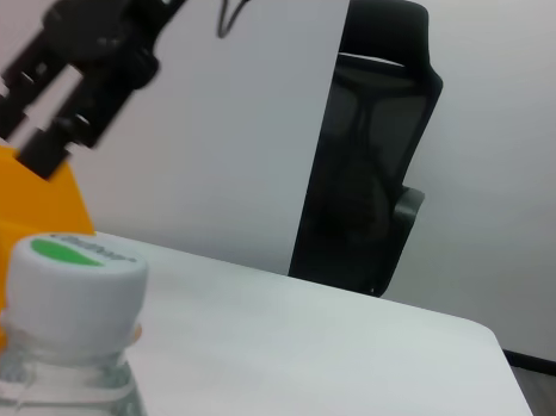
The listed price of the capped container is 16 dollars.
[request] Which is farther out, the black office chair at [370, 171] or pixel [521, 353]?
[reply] Pixel [521, 353].
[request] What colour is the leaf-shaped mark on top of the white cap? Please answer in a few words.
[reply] Green
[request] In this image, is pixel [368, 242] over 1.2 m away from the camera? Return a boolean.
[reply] True
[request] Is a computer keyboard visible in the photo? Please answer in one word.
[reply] No
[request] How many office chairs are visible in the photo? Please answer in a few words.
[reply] One chair
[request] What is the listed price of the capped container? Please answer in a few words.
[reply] 16 dollars
